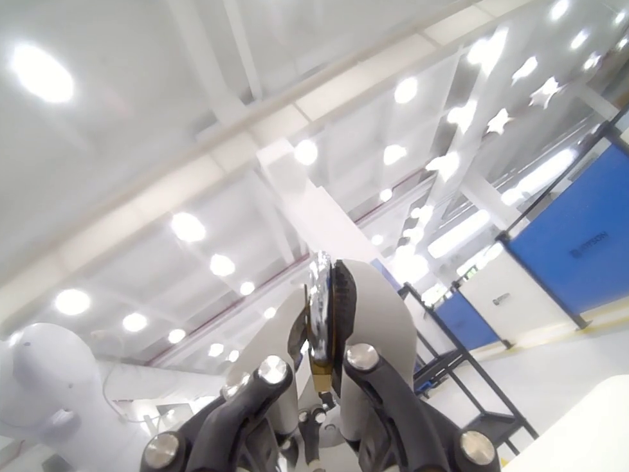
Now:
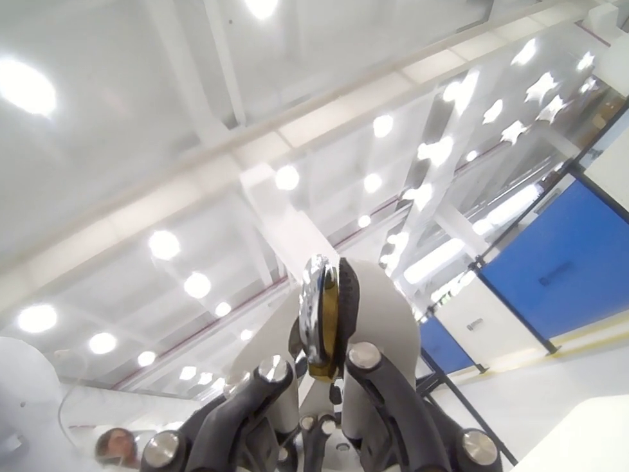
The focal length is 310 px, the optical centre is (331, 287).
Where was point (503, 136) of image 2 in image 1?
[532, 99]
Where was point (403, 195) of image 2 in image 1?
[427, 165]
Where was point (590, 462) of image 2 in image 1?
[610, 442]
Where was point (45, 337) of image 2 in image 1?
[81, 319]
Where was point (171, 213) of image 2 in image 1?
[192, 195]
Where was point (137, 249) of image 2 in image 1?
[161, 232]
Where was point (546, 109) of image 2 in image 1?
[581, 67]
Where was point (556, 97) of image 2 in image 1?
[592, 54]
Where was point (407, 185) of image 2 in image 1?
[432, 154]
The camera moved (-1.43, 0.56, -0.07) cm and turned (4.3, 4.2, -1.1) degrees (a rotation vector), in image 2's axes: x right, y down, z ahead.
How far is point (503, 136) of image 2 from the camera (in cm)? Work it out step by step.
Match in image 1: (532, 99)
Lens distortion: too large to triangulate
Depth by eye ~ 629.8 cm
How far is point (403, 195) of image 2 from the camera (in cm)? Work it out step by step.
Match in image 1: (427, 165)
Lens distortion: small
Without the rotation = (427, 165) rotated by (-4.3, -4.2, 1.1) degrees = (402, 195)
Parallax in x = 402 - 403 = -1 px, too small to triangulate
Depth by eye ~ 652.3 cm
